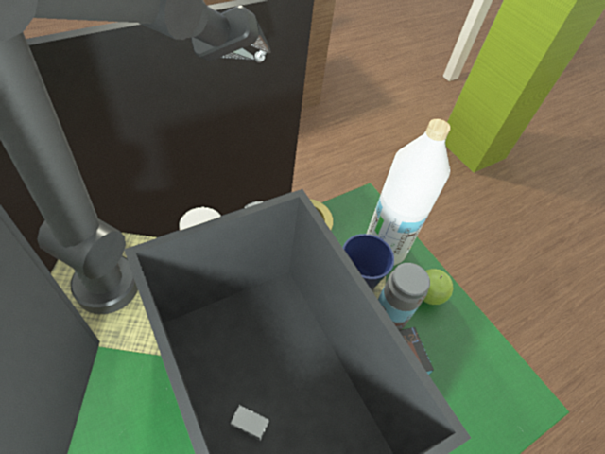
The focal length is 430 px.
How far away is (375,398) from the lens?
627 millimetres

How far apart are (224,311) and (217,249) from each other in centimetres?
16.1

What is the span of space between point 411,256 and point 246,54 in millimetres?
512

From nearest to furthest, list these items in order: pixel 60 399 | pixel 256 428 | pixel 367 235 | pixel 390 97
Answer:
pixel 60 399
pixel 256 428
pixel 367 235
pixel 390 97

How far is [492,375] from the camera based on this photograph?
72.7cm

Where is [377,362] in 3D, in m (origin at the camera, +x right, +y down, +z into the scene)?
(0.101, 0.182, 0.578)

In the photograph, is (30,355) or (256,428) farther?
(256,428)

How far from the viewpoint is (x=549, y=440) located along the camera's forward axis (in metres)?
1.488

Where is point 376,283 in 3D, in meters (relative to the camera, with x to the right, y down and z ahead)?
(0.128, 0.097, 0.742)

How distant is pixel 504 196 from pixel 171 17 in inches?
78.56

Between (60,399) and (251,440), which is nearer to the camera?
(60,399)

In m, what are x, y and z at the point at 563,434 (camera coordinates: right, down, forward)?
(0.912, 0.724, 1.503)

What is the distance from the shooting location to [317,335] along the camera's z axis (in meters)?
0.736

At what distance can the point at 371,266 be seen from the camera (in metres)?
0.806

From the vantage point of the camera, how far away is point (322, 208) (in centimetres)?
84.6

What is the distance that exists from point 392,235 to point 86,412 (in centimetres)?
55.7

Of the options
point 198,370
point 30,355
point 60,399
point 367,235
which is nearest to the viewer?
point 30,355

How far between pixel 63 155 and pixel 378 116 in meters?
2.142

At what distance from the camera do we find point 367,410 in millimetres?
671

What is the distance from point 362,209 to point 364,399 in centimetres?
39.4

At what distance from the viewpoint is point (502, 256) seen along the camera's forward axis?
193.9cm

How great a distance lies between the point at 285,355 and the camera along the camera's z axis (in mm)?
710
